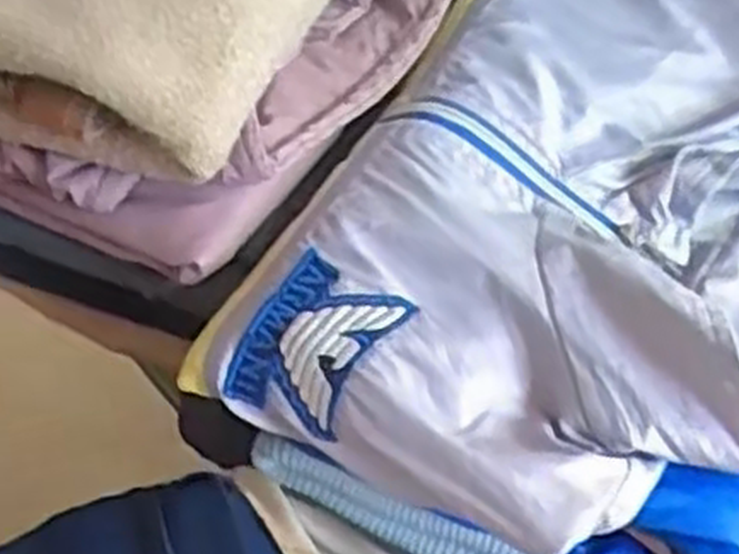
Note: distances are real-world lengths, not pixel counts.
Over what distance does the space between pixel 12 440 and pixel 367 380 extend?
2.514 feet

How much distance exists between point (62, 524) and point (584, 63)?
294 mm

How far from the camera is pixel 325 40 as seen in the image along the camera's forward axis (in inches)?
18.85

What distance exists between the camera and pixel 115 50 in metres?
0.372

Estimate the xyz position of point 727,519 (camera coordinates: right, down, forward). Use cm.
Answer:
(11.5, 7.9, 37.6)

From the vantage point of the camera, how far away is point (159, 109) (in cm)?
37.4

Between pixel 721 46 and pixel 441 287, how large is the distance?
20.0cm

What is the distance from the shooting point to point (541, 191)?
1.474 feet

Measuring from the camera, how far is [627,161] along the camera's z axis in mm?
474

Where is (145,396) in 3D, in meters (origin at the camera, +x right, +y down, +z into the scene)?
(-0.213, 0.113, 1.013)

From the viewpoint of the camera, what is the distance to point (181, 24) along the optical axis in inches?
15.29

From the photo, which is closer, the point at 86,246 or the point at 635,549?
the point at 635,549

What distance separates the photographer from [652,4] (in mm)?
512

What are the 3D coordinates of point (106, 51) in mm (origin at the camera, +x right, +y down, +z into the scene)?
(-91, -78, 367)

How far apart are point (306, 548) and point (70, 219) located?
16.7 cm

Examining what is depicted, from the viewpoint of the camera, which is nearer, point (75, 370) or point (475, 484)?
point (475, 484)

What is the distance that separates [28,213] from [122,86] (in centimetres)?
11.7

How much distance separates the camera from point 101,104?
1.251 feet

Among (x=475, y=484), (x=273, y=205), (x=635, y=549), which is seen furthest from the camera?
(x=273, y=205)

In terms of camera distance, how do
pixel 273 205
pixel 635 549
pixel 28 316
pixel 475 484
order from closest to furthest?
pixel 475 484
pixel 635 549
pixel 273 205
pixel 28 316

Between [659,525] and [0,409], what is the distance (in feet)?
2.644

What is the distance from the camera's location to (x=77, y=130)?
1.301 ft
